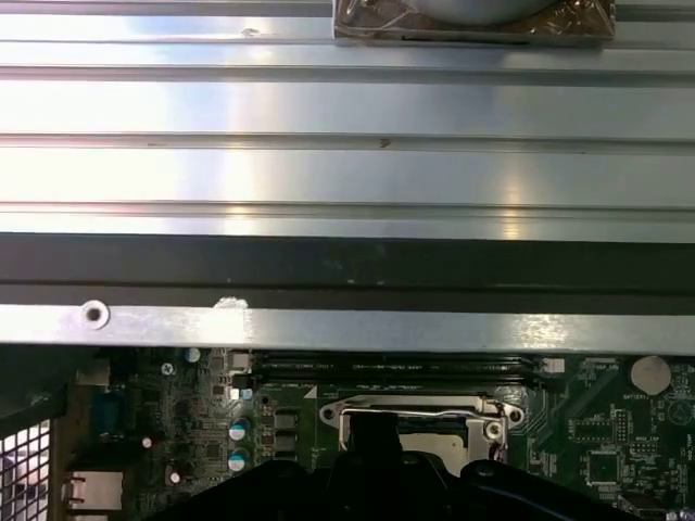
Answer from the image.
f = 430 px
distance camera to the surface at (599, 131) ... 25.1 cm.
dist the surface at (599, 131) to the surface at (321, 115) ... 16.4 cm.
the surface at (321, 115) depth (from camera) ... 25.2 cm.
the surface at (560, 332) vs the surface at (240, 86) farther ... The surface at (240, 86).
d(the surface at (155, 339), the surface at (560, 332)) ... 6.7 cm.
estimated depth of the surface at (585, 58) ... 25.1 cm.
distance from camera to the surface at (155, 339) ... 7.1 cm.
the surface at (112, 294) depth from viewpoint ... 7.1 cm.
